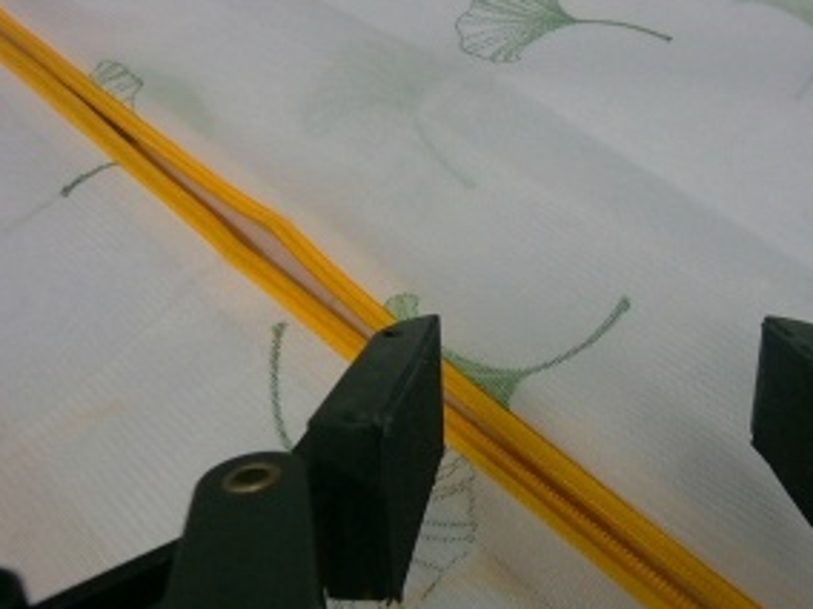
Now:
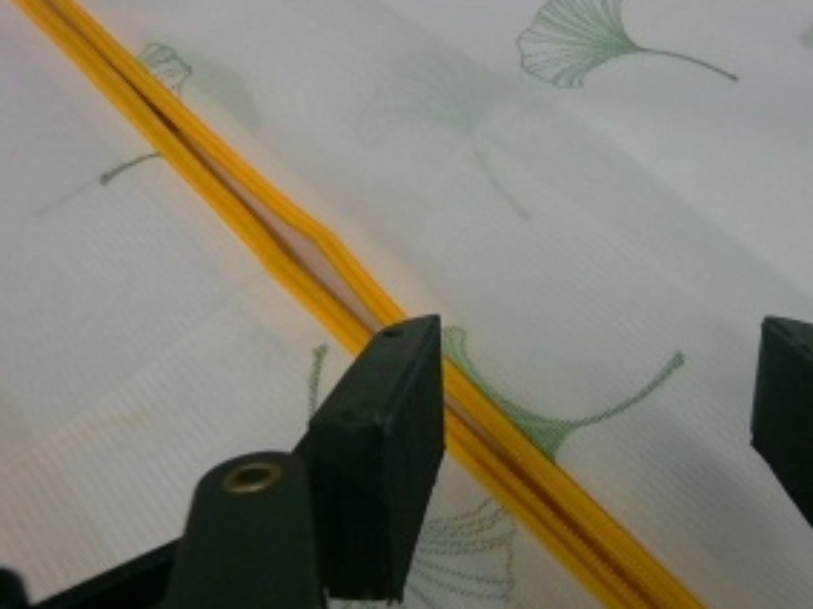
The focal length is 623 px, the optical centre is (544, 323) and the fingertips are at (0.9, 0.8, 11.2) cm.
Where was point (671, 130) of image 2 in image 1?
[609, 92]
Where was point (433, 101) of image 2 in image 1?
[376, 88]
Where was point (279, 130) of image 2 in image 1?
[230, 130]
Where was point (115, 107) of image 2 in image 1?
[72, 124]
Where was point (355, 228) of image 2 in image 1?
[308, 213]
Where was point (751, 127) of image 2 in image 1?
[687, 82]
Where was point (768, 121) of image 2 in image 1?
[704, 75]
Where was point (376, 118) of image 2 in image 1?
[322, 109]
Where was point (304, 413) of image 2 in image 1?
[267, 390]
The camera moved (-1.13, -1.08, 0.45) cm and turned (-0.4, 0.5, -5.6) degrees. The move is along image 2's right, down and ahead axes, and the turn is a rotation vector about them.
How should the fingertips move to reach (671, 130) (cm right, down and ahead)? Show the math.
Match in image 1: (609, 92)
Lens distortion: small
With the camera's turn undone = (609, 92) rotated by (0.4, -0.5, 5.6) degrees = (626, 94)
Parallax in x = 626 - 671 = -45 px
Pixels from centre = 626 - 544 = 82 px
Depth = (focal length * move right - pixels from centre * move ahead) / parallax = (623 * (-1.13) - 82 * 0.45) / (-45) = (-703.99 - 36.9) / (-45) = -740.89 / (-45) = 16.5 cm
Right of the camera = (x - centre x) * depth / focal length = (671 - 544) * 16.5 / 623 = 3.4 cm
Down from the camera = (y - centre y) * depth / focal length = (130 - 323) * 16.5 / 623 = -5.1 cm
From the fingertips = (right, down, depth) - fingertips = (3.4, -5.1, 16.5) - (0.9, 0.8, 11.2) = (2.5, -5.9, 5.3) cm
Is that point where the fingertips would close? no
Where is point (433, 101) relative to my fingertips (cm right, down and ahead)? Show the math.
Match in image 1: (376, 88)
Lens distortion: small
With the camera's turn undone = (376, 88) rotated by (0.4, -0.5, 5.6) degrees = (394, 67)
Parallax in x = 394 - 433 = -39 px
Pixels from centre = 394 - 544 = -150 px
Depth = (focal length * move right - pixels from centre * move ahead) / parallax = (623 * (-1.13) - (-150) * 0.45) / (-39) = (-703.99 - (-67.5)) / (-39) = -636.49 / (-39) = 16.3 cm
Right of the camera = (x - centre x) * depth / focal length = (433 - 544) * 16.3 / 623 = -2.9 cm
Down from the camera = (y - centre y) * depth / focal length = (101 - 323) * 16.3 / 623 = -5.8 cm
From the fingertips = (right, down, depth) - fingertips = (-2.9, -5.8, 16.3) - (0.9, 0.8, 11.2) = (-3.8, -6.6, 5.1) cm
Is that point where the fingertips would close? no
